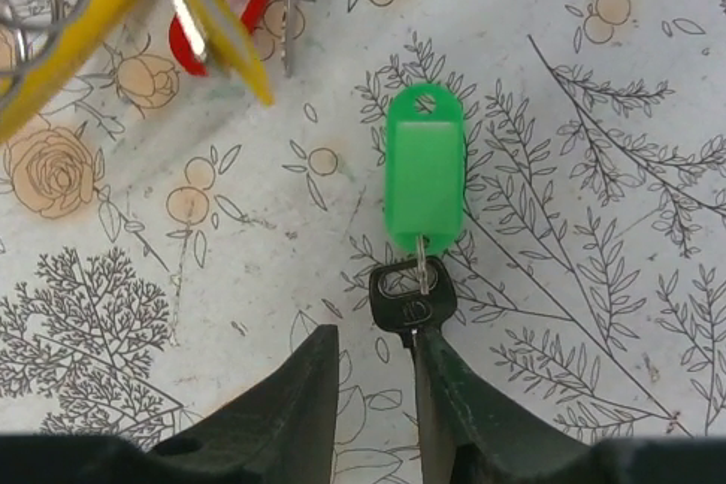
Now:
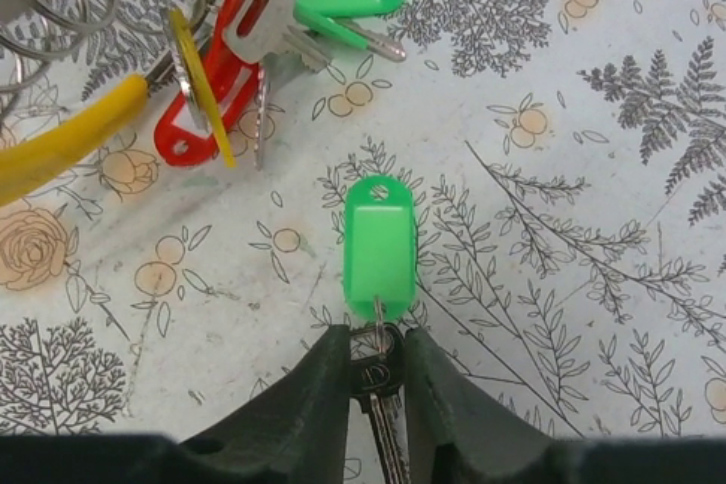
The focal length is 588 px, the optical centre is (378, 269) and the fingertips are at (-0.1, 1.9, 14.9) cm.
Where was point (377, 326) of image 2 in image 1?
[418, 263]
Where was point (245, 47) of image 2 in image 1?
out of view
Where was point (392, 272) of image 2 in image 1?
[436, 200]
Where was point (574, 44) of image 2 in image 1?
out of view
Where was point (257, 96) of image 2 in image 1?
out of view
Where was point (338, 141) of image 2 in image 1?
[378, 38]
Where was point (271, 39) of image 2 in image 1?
out of view
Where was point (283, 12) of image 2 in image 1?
out of view
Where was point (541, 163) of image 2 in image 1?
[617, 64]
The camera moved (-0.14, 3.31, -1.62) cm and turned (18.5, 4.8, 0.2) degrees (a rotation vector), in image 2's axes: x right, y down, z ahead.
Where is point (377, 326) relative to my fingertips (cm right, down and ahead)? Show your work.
Match in image 1: (418, 263)
Lens distortion: small
With the camera's turn undone = (418, 263) rotated by (-18.5, -4.8, -0.2) degrees = (369, 459)
Parallax in y = 459 - 326 = 133 px
Pixels from centre = 459 - 269 = 190 px
Depth = (focal length · move down - pixels from centre · move ahead) / parallax = (588 · 3.31 - 190 · (-1.62)) / 133 = (1946.28 - (-307.8)) / 133 = 2254.08 / 133 = 16.9 cm
Right of the camera = (x - centre x) · depth / focal length = (377 - 378) · 16.9 / 588 = 0.0 cm
Down from the camera = (y - centre y) · depth / focal length = (326 - 269) · 16.9 / 588 = 1.6 cm
Offset = (right, down, depth) - fingertips = (0.0, 1.6, 16.9) - (-0.1, 1.9, 14.9) = (0.1, -0.3, 2.0) cm
If I closed now, would that point be between the fingertips? maybe
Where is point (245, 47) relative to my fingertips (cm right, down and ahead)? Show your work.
Match in image 1: out of view, so can't triangulate
Estimated depth ≈ 16.3 cm
Right of the camera = (x - centre x) · depth / focal length = (245 - 378) · 16.3 / 588 = -3.7 cm
Down from the camera = (y - centre y) · depth / focal length = (47 - 269) · 16.3 / 588 = -6.2 cm
Offset = (right, down, depth) - fingertips = (-3.7, -6.2, 16.3) - (-0.1, 1.9, 14.9) = (-3.6, -8.1, 1.4) cm
If I closed now, would that point be between the fingertips? no
